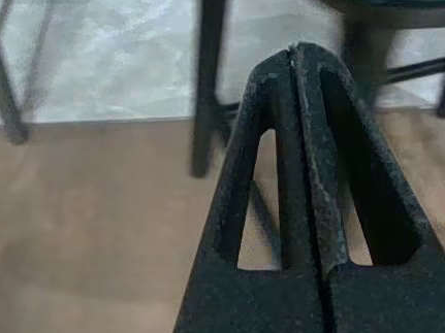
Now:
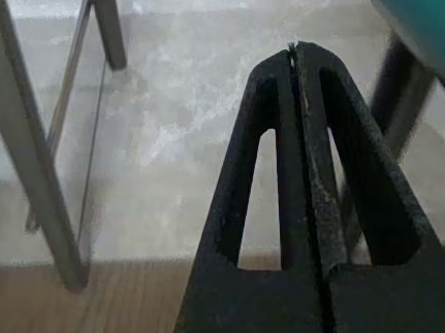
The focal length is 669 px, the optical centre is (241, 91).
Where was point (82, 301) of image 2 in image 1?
[22, 150]
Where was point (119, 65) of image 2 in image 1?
out of view
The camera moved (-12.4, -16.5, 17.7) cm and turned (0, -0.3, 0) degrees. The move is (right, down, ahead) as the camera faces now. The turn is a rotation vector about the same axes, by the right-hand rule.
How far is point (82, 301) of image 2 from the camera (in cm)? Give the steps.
Same point in image 1: (22, 150)
Lens distortion: small
With the camera's turn undone = (22, 150) rotated by (0, 0.3, 0) degrees = (26, 150)
Parallax in y = 150 − 301 = -151 px
Pixels from centre = 150 − 91 = 59 px
Depth = (focal length × move down − pixels from centre × move ahead) ÷ parallax = (669 × (-16.5) − 59 × 17.7) ÷ (-151) = (-11038.5 − 1044.3) ÷ (-151) = -12082.8 ÷ (-151) = 80.0 cm
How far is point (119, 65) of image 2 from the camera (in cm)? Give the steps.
Same point in image 1: out of view, so can't triangulate
Depth ≈ 109.7 cm
